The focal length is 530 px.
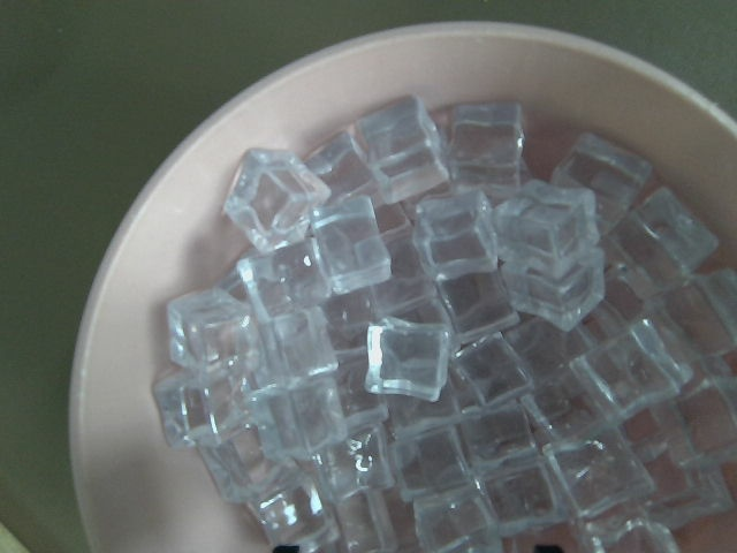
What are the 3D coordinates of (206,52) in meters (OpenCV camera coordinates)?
(-0.075, -0.102, 0.243)

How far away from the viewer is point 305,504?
0.184m

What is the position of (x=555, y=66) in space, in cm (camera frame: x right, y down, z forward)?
(5.0, -5.6, 14.2)

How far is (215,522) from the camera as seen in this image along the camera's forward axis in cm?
17.6

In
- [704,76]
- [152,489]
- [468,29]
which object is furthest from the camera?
[704,76]

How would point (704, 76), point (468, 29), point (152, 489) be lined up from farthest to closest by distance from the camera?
point (704, 76)
point (152, 489)
point (468, 29)

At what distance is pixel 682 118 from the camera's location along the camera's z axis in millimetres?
137

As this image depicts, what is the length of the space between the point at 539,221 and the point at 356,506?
11.3 cm

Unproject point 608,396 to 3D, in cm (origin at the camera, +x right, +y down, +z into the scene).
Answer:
(7.3, 3.8, 16.4)

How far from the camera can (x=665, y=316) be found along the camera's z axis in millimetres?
158

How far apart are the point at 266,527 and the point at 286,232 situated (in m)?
0.102

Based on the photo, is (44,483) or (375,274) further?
(44,483)

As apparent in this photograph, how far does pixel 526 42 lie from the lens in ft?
0.448

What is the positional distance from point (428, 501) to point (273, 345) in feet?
0.246

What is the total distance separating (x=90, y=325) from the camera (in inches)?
5.34

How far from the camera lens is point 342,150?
0.554ft

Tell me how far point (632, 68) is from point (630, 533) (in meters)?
0.135

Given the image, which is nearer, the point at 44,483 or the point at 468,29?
the point at 468,29

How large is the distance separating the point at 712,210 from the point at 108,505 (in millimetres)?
186

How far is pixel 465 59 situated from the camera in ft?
0.480

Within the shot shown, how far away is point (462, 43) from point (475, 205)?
48mm

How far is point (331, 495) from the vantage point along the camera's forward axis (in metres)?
0.183

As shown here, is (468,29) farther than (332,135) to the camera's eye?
No
